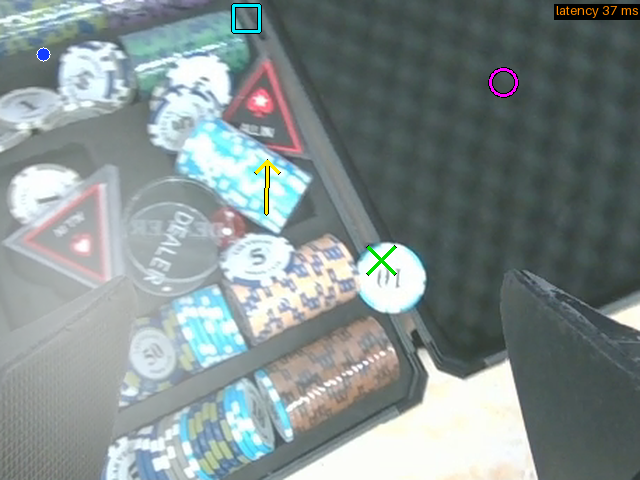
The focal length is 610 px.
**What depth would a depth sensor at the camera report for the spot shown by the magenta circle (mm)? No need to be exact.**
352 millimetres.

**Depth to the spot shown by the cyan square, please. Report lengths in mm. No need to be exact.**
373 millimetres.

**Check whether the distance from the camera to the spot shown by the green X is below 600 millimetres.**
Yes.

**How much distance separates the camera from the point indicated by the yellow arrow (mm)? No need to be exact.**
331 millimetres.

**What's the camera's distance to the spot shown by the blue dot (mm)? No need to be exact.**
340 millimetres.

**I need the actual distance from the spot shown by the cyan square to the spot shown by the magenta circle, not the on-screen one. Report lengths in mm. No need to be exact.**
163 millimetres.

